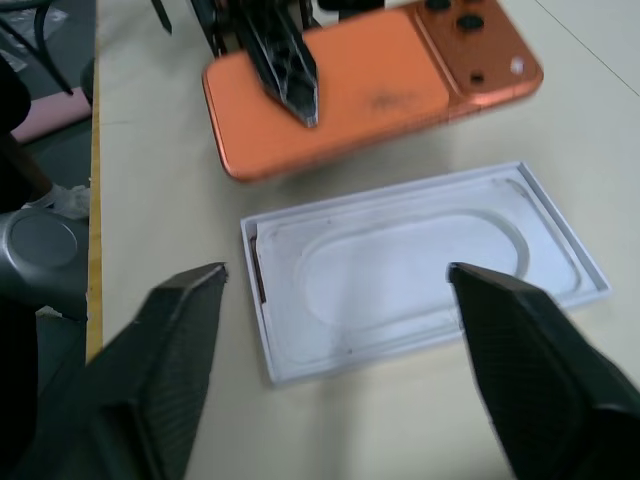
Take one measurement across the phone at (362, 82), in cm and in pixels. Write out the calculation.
Real size ≈ 15.2 cm
Endpoints: (213, 127), (519, 36)
Apparent size = √((519 − 213)² + (127 − 36)²) = 319 px
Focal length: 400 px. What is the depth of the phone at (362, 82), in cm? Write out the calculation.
Depth = focal length × real size / apparent size = 400 × 15.2 / 319 = 19.1 cm
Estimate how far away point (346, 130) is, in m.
0.17
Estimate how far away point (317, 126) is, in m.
0.17
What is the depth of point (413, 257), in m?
0.22
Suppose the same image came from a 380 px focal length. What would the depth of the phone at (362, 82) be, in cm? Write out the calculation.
Depth = focal length × real size / apparent size = 380 × 15.2 / 319 = 18.1 cm
